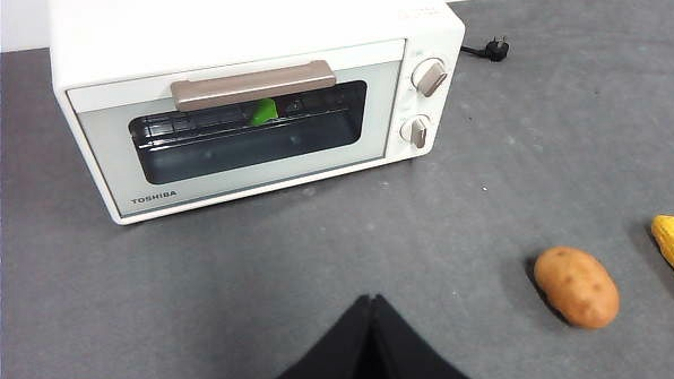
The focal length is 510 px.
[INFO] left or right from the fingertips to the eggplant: left
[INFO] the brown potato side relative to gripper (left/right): right
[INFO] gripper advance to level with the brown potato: 342 mm
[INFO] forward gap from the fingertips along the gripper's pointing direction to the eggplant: 388 mm
